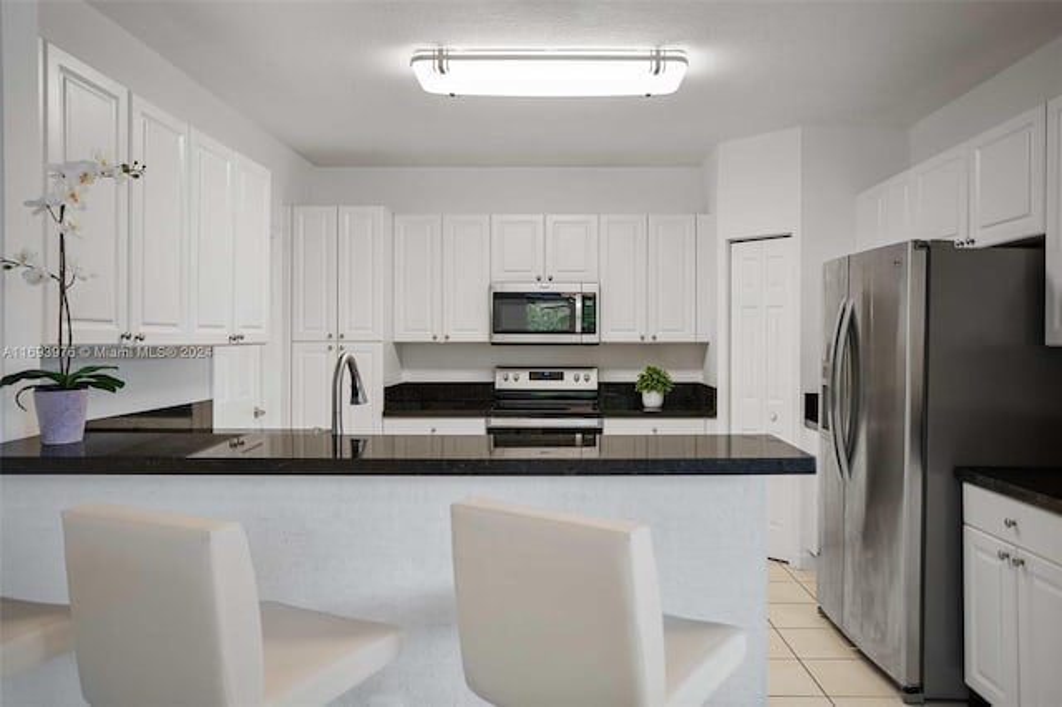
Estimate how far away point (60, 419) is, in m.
1.947
